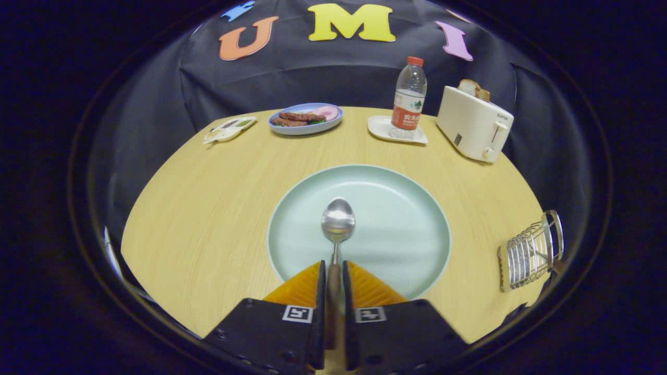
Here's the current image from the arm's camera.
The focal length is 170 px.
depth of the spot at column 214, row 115 About 61.8 centimeters from the camera.
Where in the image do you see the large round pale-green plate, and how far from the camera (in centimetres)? column 407, row 208, 20.7 centimeters
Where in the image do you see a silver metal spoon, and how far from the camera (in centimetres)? column 338, row 221, 18.5 centimeters
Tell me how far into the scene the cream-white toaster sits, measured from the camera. Looks like 24.0 centimeters.
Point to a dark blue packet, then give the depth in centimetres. I don't see any dark blue packet in this image.
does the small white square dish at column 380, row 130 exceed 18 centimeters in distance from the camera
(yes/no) Yes
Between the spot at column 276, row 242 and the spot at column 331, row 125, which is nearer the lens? The spot at column 276, row 242 is closer to the camera.
